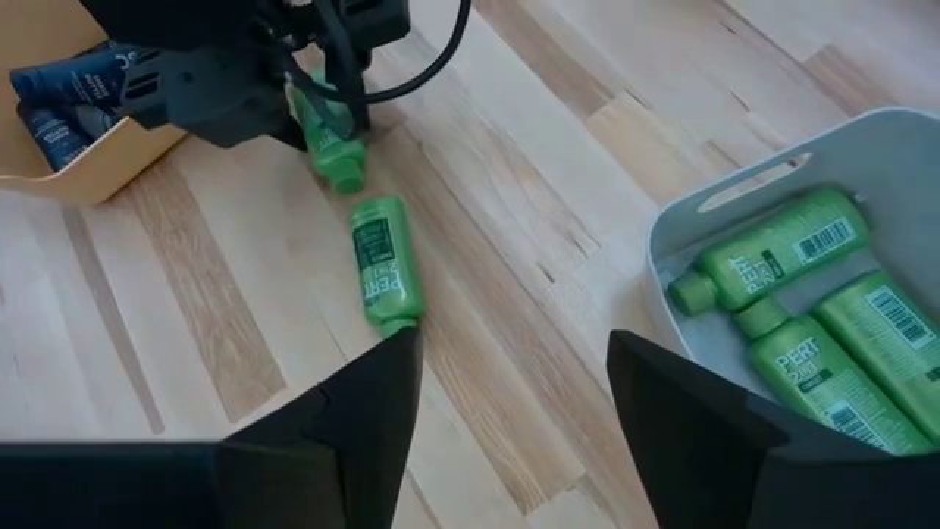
**Question:** Splitting the picture with one vertical line so the small green bottle at [392, 299] and the green cap at [693, 291] land on different sides, which side gets the small green bottle at [392, 299]: left or right?
**Answer:** left

**Question:** Would pushing the small green bottle at [392, 299] to the right, as seen from the camera, move it toward the green cap at [693, 291]?
**Answer:** yes

